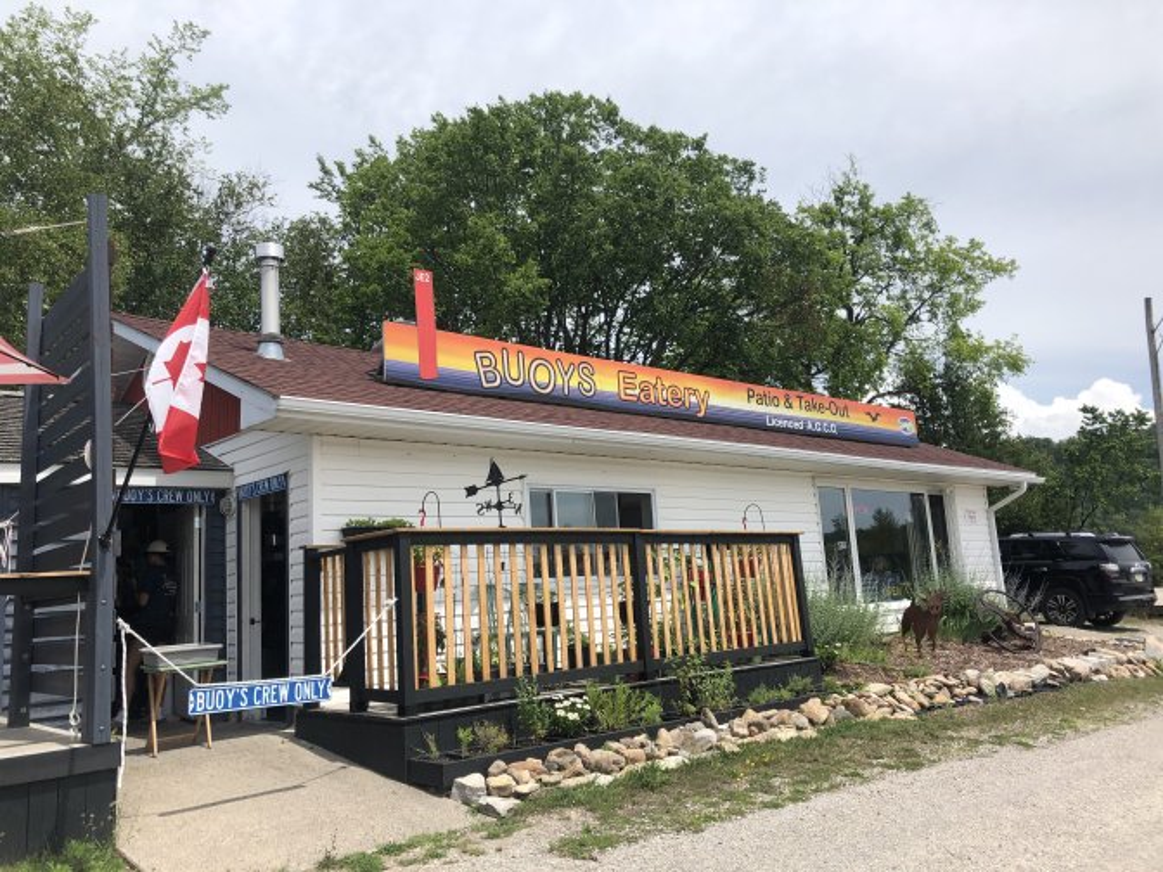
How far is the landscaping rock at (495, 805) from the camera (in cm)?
537.5
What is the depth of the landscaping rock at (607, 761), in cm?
608.6
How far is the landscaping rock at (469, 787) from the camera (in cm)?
556.6
